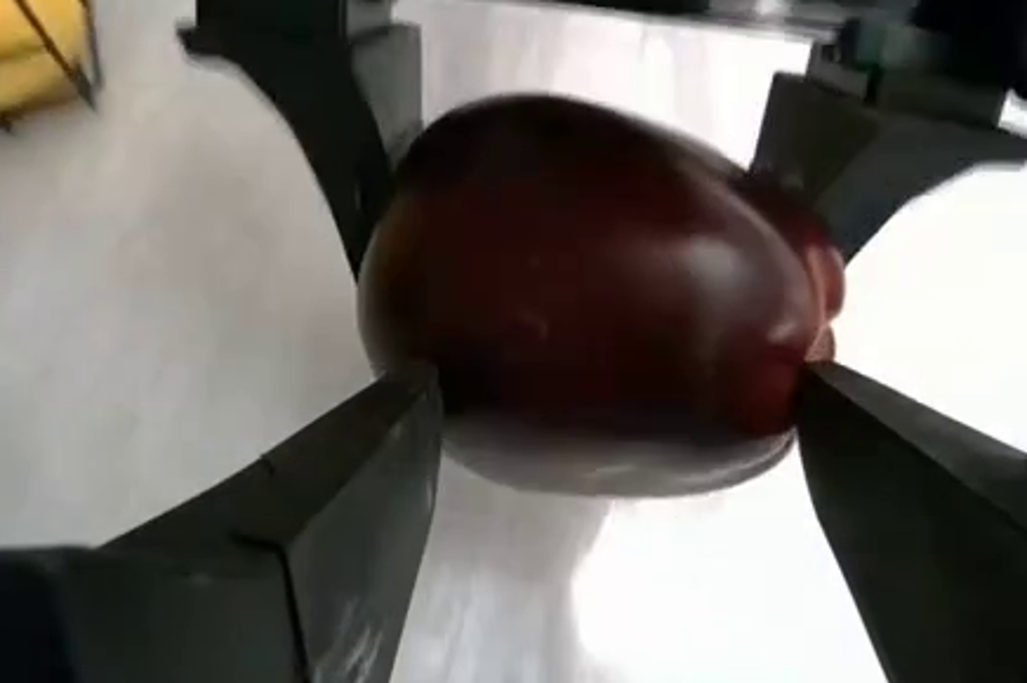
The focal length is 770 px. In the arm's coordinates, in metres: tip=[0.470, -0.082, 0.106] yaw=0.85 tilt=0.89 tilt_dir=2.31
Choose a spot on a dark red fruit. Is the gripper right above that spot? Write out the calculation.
Dark red fruit: pixel (587, 309)
Where the gripper would land: (624, 394)
Offset right in the picture ≈ -0.007 m
Offset up in the picture ≈ 0.008 m
Picture right, in the arm's axes = (cos(yaw), sin(yaw)) = (cos(0.85), sin(0.85)) = (0.660, 0.751)
Picture up, in the arm's axes = (-sin(yaw), cos(yaw)) = (-0.751, 0.660)
Move = offset right × picture right + offset up × picture up = -0.007 × (0.660, 0.751) + 0.008 × (-0.751, 0.660) = (-0.011, 0.000) m
Target = tip + move = (0.470, -0.082) + (-0.011, 0.000) = (0.459, -0.082) m
Distance to move = √((-0.011)² + 0.000²) = 0.011 m
Lined up (within 0.02 m)? 0.011 < 0.02, so yes
